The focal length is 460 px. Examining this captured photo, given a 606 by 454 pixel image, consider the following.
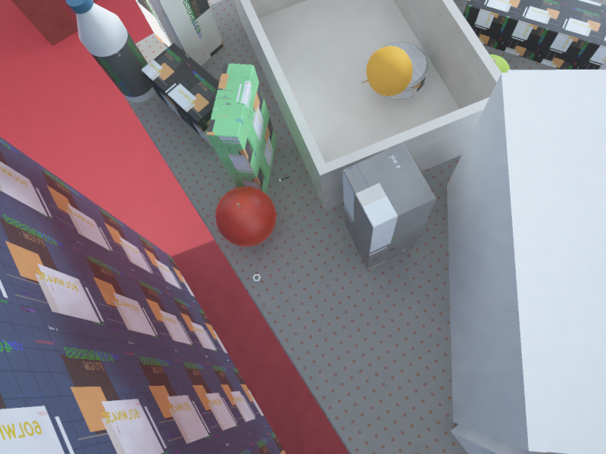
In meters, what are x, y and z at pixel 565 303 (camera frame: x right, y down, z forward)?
(0.200, 0.058, 0.352)

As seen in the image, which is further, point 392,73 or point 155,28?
point 155,28

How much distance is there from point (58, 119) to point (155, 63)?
134.4 cm

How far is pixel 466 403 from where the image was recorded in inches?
19.67

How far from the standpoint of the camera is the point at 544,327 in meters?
0.348

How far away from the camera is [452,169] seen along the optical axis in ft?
2.194

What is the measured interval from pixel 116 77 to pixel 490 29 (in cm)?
57.1

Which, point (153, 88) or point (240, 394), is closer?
point (153, 88)

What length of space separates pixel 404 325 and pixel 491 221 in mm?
224

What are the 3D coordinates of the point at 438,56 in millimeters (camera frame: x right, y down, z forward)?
(204, -258, 696)

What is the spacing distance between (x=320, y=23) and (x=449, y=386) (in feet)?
1.954

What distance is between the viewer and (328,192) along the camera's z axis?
613 millimetres

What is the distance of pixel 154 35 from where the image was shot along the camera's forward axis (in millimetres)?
803

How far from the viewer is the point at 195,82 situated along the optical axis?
67.6cm

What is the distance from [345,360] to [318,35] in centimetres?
52.0

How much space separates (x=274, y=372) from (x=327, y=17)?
103.7 cm

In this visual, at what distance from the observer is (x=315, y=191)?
680 mm

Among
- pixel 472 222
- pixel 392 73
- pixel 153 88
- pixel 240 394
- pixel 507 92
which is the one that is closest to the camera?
pixel 507 92

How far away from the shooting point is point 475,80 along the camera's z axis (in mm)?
619

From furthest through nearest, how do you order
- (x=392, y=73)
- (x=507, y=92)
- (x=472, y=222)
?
(x=392, y=73) → (x=472, y=222) → (x=507, y=92)

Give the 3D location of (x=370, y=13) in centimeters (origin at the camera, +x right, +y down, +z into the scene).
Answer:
(11.2, -35.5, 76.9)

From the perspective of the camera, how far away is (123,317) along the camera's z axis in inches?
32.40
